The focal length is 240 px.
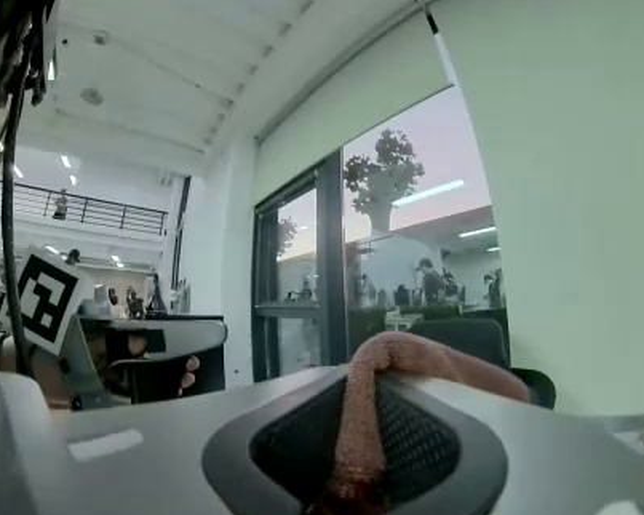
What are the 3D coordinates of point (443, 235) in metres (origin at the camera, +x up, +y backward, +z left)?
(0.077, -0.792, -0.436)

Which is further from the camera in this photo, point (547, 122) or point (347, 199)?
point (347, 199)

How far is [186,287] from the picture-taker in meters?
2.952

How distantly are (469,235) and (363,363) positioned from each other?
30.70 inches

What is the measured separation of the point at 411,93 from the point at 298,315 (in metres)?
1.375

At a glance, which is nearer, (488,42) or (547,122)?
(547,122)

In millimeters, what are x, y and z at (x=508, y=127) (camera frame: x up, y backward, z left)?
(424, -563, -588)

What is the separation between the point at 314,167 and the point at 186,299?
2.460 m

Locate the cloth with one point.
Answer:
[361,429]

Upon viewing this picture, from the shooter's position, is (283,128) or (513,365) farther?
(283,128)

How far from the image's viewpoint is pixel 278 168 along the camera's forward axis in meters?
1.800

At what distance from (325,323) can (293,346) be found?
766 millimetres

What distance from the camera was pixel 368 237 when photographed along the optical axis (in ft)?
3.664

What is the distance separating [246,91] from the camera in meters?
1.864

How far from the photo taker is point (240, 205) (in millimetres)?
2068

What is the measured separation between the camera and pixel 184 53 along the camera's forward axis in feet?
4.972

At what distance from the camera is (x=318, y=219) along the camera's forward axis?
4.536ft

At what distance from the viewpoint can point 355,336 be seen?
1.179 meters
